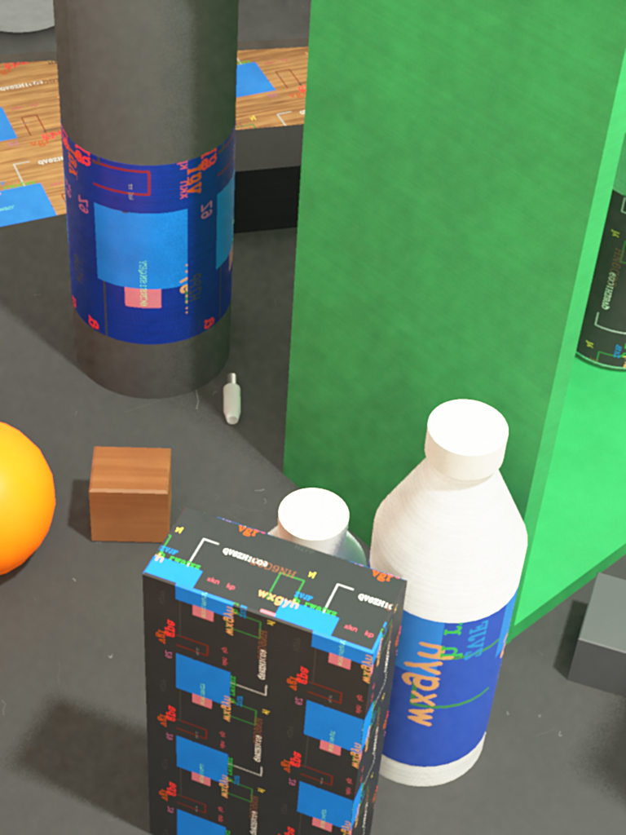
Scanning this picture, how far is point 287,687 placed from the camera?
57.8 cm

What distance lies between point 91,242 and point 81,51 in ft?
0.364

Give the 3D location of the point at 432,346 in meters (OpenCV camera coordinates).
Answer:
(0.052, -0.031, 0.695)

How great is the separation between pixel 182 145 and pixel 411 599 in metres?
0.269

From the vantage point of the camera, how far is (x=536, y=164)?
1.954 feet

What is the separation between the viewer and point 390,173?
2.177ft

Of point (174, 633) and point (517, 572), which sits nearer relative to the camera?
point (174, 633)

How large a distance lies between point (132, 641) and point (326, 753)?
0.188 m

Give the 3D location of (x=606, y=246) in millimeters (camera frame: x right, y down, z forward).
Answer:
(156, -91, 850)

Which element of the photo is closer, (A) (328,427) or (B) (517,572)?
(B) (517,572)

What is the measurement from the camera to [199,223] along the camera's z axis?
31.87 inches

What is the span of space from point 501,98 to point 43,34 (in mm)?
2269

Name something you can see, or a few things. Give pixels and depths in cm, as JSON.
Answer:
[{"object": "plug", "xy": [231, 399], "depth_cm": 87.0}, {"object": "box", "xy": [264, 682], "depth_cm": 58.1}]

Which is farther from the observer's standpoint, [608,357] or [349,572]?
[608,357]

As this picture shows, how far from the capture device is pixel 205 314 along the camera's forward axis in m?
0.855

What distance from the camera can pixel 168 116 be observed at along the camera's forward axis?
29.77 inches

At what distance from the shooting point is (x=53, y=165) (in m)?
2.490

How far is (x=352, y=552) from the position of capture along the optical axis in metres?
0.697
